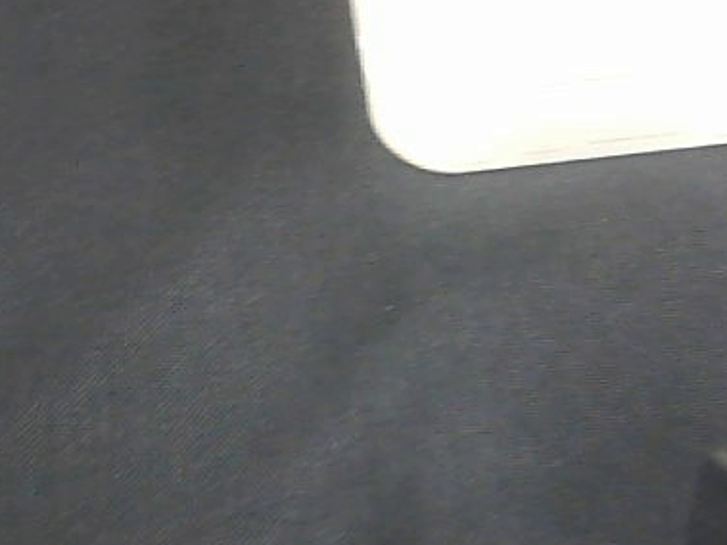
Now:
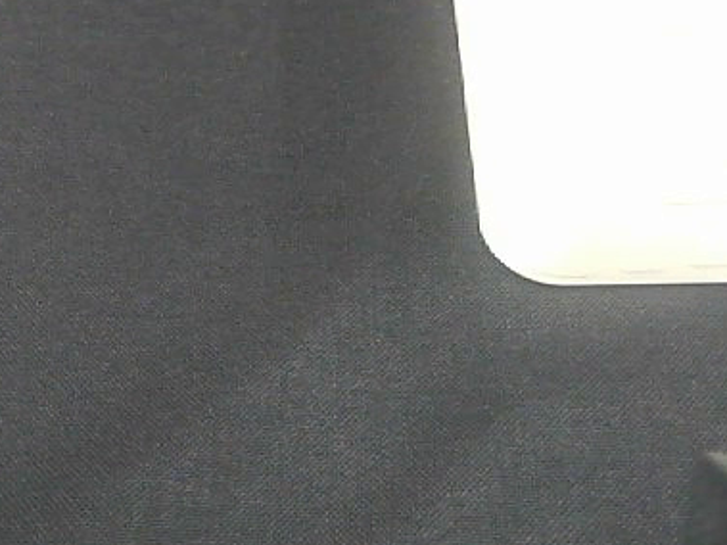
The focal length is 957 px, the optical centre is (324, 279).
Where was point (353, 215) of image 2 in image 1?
[238, 113]
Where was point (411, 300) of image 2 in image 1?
[305, 201]
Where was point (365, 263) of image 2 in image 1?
[254, 165]
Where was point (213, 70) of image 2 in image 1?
out of view
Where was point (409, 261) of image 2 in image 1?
[301, 159]
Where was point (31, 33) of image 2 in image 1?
out of view
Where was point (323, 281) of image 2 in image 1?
[211, 188]
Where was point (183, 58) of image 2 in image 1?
out of view
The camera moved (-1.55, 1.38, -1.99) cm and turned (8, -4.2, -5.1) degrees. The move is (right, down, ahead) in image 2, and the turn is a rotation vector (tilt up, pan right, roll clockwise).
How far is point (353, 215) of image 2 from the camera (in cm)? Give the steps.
In image 1: (238, 113)
Lens distortion: small
With the camera's turn undone = (238, 113) rotated by (-8, 4.2, 5.1) degrees = (318, 245)
Shift in x = 318 - 353 = -35 px
Pixels from centre = 318 - 324 = -6 px
Depth = (focal length * move right - pixels from centre * move ahead) / shift = (957 * (-1.55) - (-6) * (-1.99)) / (-35) = (-1483.35 - 11.94) / (-35) = -1495.29 / (-35) = 42.7 cm
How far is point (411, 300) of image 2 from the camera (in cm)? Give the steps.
In image 1: (305, 201)
Lens distortion: small
With the camera's turn undone = (305, 201) rotated by (-8, 4.2, 5.1) degrees = (376, 336)
Shift in y = 336 - 300 = 36 px
Pixels from centre = 336 - 279 = 57 px
Depth = (focal length * move down - pixels from centre * move ahead) / shift = (957 * 1.38 - 57 * (-1.99)) / 36 = (1320.66 - (-113.43)) / 36 = 1434.09 / 36 = 39.8 cm
